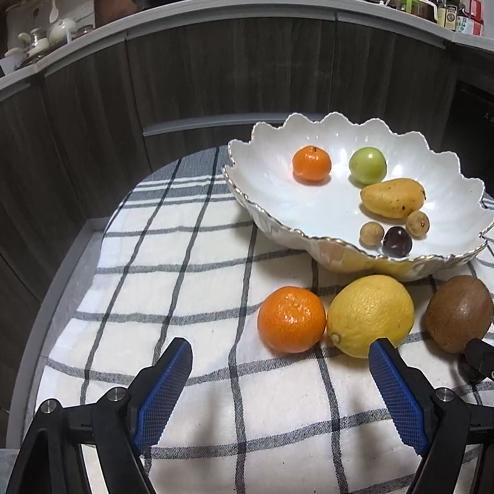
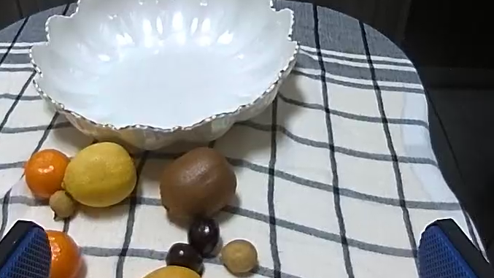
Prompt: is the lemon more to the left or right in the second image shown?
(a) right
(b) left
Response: b

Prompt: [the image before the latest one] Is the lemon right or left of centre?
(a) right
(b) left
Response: a

